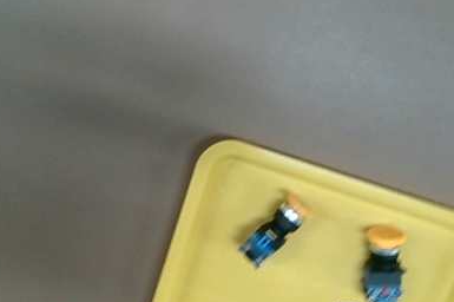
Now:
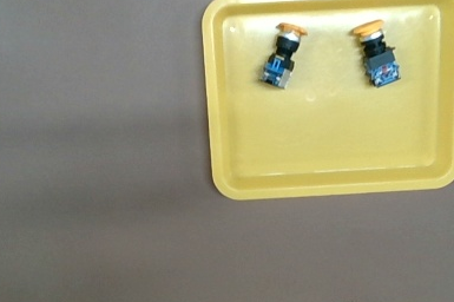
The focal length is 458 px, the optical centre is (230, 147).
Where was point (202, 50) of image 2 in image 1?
[189, 181]
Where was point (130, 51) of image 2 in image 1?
[107, 149]
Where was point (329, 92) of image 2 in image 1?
[312, 283]
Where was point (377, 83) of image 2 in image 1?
[371, 300]
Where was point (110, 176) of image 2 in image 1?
[31, 271]
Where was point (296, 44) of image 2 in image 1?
[296, 226]
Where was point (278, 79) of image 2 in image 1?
[260, 258]
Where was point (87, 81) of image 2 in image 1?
[45, 162]
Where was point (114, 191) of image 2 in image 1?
[30, 289]
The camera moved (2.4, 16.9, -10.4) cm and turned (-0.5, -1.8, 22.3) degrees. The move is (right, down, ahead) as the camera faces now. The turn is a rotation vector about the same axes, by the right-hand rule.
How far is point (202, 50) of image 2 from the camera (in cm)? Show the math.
In image 1: (189, 181)
Lens distortion: small
With the camera's turn undone = (189, 181) rotated by (0.5, 1.8, -22.3) degrees = (218, 187)
Disparity in y = 187 - 50 = 137 px
Pixels from centre = 187 - 147 = 40 px
Depth = (focal length * move down - pixels from centre * move ahead) / disparity = (458 * 16.9 - 40 * (-10.4)) / 137 = (7740.2 - (-416)) / 137 = 8156.2 / 137 = 59.5 cm
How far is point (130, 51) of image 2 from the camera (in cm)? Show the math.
In image 1: (107, 149)
Lens distortion: small
With the camera's turn undone = (107, 149) rotated by (0.5, 1.8, -22.3) degrees = (131, 188)
Disparity in y = 188 - 51 = 137 px
Pixels from centre = 188 - 147 = 41 px
Depth = (focal length * move down - pixels from centre * move ahead) / disparity = (458 * 16.9 - 41 * (-10.4)) / 137 = (7740.2 - (-426.4)) / 137 = 8166.6 / 137 = 59.6 cm
